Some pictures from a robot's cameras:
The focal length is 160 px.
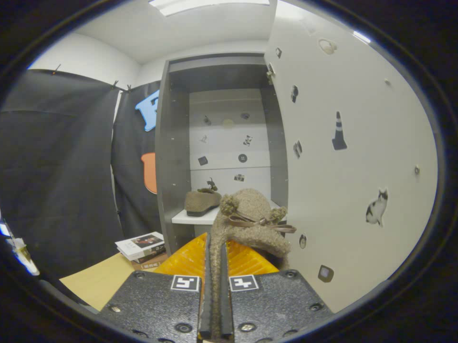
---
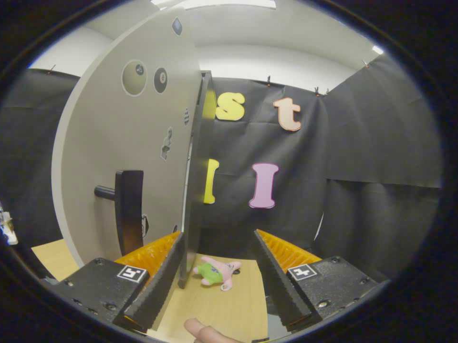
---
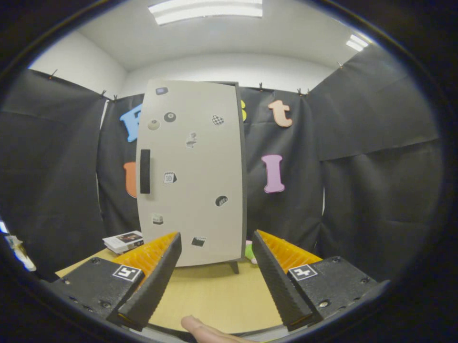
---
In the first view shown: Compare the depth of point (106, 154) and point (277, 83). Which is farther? Point (106, 154), it's more distant.
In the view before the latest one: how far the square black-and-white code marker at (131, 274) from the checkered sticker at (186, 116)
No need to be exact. About 16 inches.
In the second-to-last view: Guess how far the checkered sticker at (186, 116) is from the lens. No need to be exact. That's 15 inches.
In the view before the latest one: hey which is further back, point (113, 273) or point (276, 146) Point (276, 146) is further.
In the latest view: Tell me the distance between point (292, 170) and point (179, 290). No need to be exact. Close to 44 inches.
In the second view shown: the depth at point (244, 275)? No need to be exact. 27 inches from the camera.
